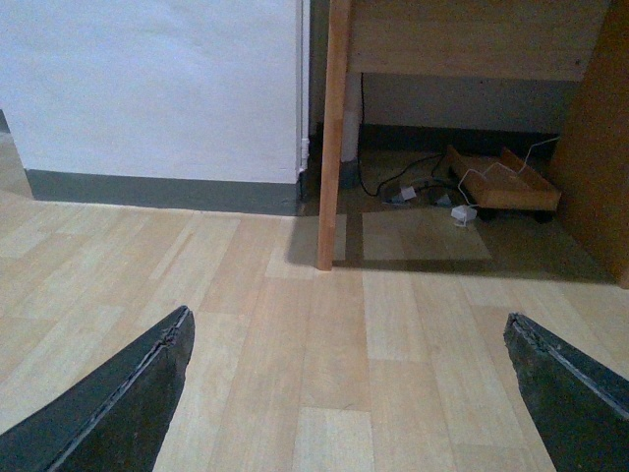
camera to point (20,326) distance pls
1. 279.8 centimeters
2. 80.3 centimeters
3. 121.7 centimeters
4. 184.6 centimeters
2
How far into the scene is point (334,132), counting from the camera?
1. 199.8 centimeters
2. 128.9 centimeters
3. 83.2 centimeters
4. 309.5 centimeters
3
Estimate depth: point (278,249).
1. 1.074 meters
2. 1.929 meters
1
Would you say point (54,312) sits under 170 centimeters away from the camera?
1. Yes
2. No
1
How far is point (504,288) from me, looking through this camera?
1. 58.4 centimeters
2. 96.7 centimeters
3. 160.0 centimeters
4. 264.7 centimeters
2
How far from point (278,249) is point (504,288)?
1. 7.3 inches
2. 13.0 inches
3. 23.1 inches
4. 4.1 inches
3
